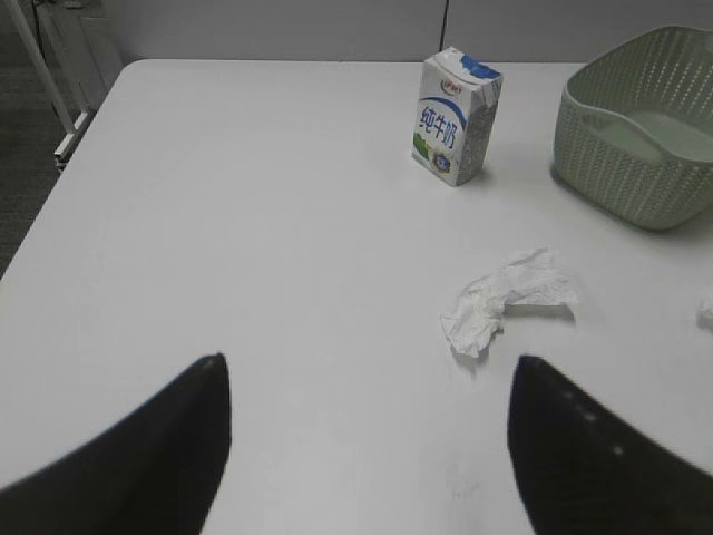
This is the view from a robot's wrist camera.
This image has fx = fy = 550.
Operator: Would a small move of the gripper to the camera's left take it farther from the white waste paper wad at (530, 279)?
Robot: yes
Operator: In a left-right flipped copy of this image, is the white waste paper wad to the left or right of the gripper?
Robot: left
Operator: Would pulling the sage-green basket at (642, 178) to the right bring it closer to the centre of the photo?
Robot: no
